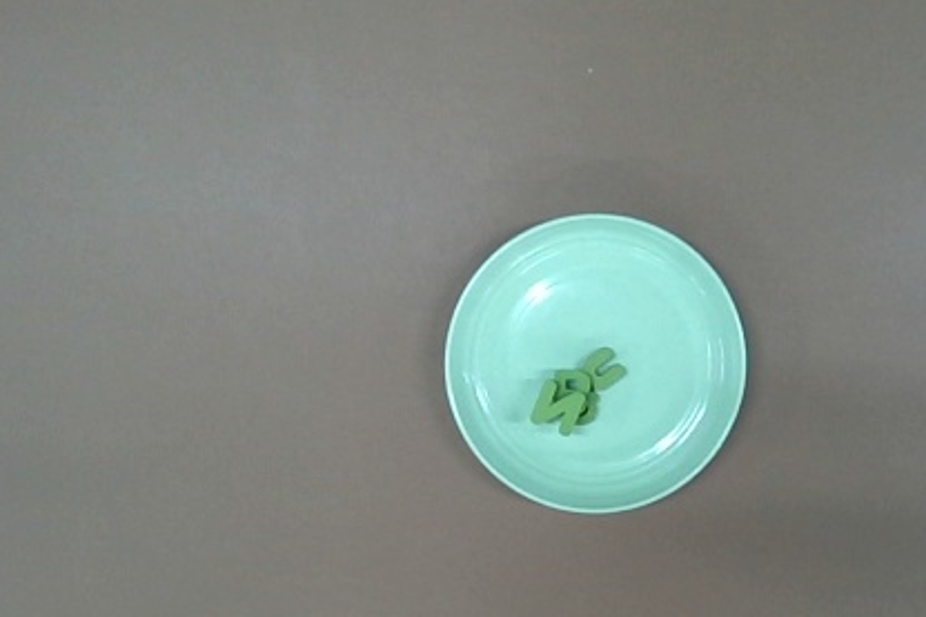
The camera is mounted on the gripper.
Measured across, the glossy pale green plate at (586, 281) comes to 20 centimeters.
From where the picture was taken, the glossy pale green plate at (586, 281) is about 59 centimeters away.
